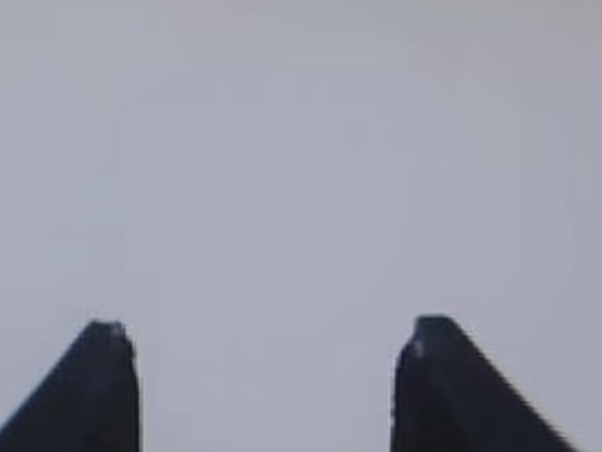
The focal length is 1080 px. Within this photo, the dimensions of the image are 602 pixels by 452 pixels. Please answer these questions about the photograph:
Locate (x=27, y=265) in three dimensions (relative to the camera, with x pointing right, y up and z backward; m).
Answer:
(-0.111, -0.016, -0.439)

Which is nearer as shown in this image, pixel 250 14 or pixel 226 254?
pixel 226 254

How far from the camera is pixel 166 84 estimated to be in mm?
491

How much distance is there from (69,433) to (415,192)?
364 millimetres

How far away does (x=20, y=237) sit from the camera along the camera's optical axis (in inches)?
17.59

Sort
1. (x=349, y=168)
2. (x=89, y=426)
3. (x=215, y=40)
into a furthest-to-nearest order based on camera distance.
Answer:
(x=215, y=40)
(x=349, y=168)
(x=89, y=426)

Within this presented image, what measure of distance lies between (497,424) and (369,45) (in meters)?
0.42

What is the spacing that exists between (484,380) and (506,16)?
423mm

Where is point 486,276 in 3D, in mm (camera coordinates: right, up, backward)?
(72, -19, -426)

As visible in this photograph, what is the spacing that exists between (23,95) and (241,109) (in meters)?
0.10

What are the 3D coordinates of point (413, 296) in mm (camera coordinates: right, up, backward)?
(43, -27, -422)

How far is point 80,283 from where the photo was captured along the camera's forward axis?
43.3 centimetres

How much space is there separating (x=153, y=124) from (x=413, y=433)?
15.11 inches

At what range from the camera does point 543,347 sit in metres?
0.41

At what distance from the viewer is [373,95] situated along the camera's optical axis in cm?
48.1

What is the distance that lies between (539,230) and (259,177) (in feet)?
0.38

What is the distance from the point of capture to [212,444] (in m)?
0.39

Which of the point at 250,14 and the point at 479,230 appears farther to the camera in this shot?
the point at 250,14

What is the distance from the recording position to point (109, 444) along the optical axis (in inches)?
3.97

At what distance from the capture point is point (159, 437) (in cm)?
39.5

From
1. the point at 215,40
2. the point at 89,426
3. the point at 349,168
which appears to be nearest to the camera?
the point at 89,426

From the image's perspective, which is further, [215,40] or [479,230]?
[215,40]

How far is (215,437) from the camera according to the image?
39.4 centimetres
